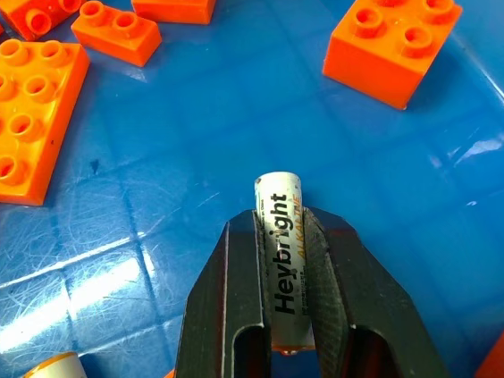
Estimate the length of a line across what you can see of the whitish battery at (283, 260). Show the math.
Physical span ≈ 4.8 cm
Endpoints: (275, 172), (293, 351)
Apparent span = √((293 - 275)² + (351 - 172)²) = 180 px
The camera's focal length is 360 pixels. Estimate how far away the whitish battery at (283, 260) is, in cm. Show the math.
Depth = focal length · physical span / apparent span = 360 · 4.8 / 180 = 9.6 cm
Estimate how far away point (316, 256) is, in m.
0.081
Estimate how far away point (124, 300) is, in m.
0.108
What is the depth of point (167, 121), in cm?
13.1
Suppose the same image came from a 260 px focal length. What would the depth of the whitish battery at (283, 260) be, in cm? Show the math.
Depth = focal length · physical span / apparent span = 260 · 4.8 / 180 = 6.9 cm
